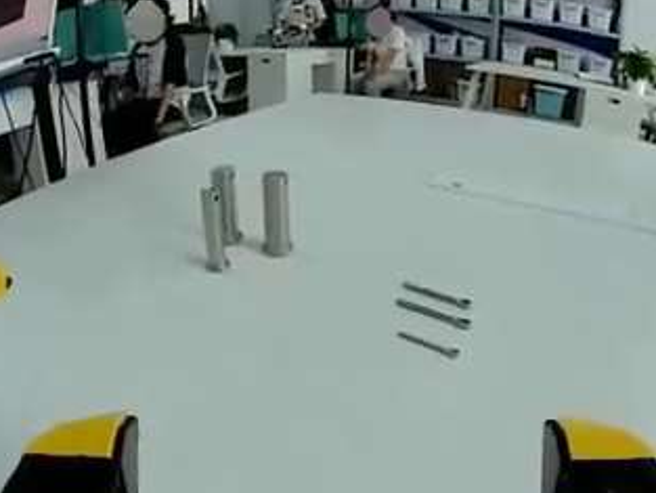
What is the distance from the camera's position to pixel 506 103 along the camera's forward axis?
436.1 cm

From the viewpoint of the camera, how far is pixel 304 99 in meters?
1.078

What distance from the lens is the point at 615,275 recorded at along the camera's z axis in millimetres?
326

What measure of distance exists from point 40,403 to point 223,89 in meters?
3.655

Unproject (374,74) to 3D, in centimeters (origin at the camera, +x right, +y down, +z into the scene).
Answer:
(45.1, -164.3, 400.9)

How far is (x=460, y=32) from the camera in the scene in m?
4.689

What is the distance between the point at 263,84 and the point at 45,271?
3360 mm

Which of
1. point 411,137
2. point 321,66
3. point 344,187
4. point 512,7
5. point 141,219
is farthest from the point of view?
point 512,7

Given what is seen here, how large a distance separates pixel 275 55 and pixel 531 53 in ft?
9.965

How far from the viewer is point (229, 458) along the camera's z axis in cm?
18.3

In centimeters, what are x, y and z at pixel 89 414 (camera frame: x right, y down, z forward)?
(-12.4, 8.9, 19.5)

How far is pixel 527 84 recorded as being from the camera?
4188 mm

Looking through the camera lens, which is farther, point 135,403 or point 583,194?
point 583,194

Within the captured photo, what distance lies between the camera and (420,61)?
4.421m

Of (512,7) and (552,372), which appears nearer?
(552,372)

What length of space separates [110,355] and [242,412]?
9.3 cm

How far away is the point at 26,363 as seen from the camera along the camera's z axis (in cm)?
22.0

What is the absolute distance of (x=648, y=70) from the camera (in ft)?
7.770

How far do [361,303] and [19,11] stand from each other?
707 mm

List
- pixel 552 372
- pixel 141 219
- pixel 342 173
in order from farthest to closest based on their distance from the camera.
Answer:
1. pixel 342 173
2. pixel 141 219
3. pixel 552 372

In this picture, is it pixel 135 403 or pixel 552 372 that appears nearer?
pixel 135 403

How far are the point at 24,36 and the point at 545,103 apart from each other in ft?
15.086

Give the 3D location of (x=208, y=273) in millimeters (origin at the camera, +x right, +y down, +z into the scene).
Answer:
(-90, 21, 327)
